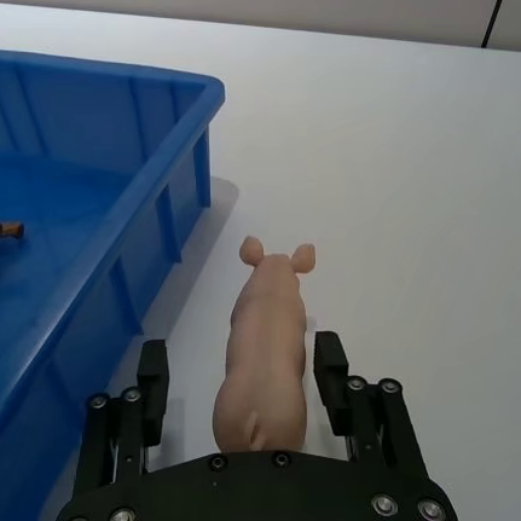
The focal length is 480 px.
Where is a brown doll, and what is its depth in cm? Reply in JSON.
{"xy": [260, 411], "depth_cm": 14.7}
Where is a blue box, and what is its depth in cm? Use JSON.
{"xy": [80, 149], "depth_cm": 30.4}
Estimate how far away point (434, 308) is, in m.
0.228
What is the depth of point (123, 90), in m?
0.265
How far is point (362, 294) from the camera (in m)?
0.235
